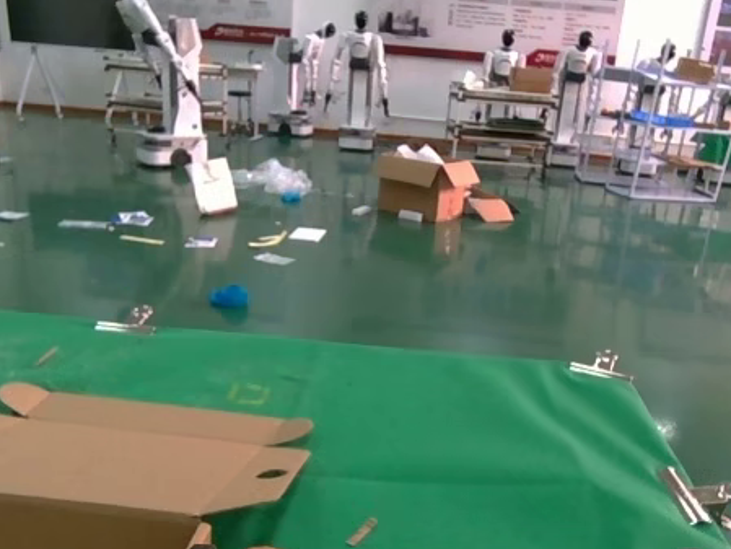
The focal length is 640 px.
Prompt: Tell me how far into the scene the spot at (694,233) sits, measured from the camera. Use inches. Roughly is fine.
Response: 179

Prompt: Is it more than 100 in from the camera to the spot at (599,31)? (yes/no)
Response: yes

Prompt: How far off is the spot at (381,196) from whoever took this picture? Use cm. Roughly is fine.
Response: 453

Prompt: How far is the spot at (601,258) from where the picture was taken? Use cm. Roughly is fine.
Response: 390

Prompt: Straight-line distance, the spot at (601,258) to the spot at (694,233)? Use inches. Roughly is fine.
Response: 46

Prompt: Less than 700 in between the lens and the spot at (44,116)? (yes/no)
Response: yes

